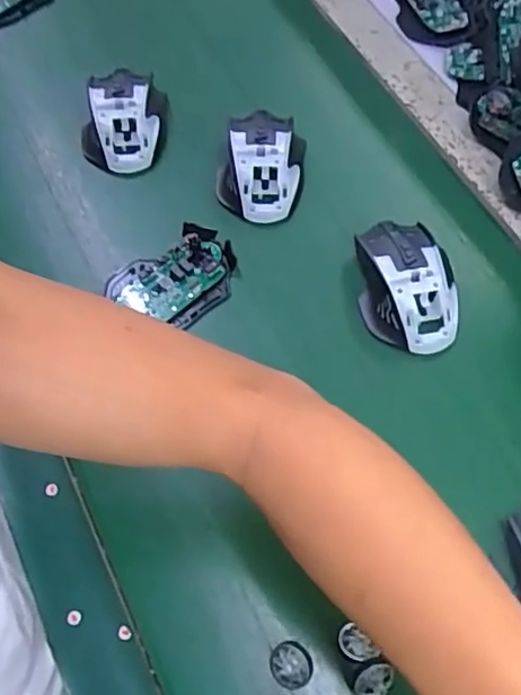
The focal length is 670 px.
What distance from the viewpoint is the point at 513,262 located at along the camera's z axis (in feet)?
1.80

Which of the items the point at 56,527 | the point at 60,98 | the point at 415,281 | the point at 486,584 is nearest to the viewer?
the point at 486,584

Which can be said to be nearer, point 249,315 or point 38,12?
point 249,315

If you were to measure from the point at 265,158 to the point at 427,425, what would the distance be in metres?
0.25

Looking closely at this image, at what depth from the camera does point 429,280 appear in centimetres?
50.3

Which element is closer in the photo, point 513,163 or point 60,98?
point 513,163

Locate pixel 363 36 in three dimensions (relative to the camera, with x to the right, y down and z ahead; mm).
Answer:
(104, -313, 677)

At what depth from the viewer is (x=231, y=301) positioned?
0.53 metres

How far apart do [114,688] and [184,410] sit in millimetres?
216

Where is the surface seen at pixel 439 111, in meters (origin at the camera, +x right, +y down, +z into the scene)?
(0.167, -0.220, 0.627)

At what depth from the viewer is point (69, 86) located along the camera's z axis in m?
0.63

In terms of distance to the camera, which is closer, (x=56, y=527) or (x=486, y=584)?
(x=486, y=584)

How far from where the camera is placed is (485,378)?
50.2cm

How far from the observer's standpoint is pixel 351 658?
0.40 m

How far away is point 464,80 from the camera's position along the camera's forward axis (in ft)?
2.11

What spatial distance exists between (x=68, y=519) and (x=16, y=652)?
86 mm

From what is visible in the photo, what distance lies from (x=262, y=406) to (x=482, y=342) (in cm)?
26.0

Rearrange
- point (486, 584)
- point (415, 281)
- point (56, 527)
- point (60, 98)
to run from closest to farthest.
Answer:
point (486, 584)
point (56, 527)
point (415, 281)
point (60, 98)

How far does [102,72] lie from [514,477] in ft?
1.66

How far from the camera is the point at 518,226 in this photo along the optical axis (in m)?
0.57

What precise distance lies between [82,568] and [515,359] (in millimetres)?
348

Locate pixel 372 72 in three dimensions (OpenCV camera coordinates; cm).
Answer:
(11.0, -26.9, 65.9)

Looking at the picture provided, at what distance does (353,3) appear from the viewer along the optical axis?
69.7cm
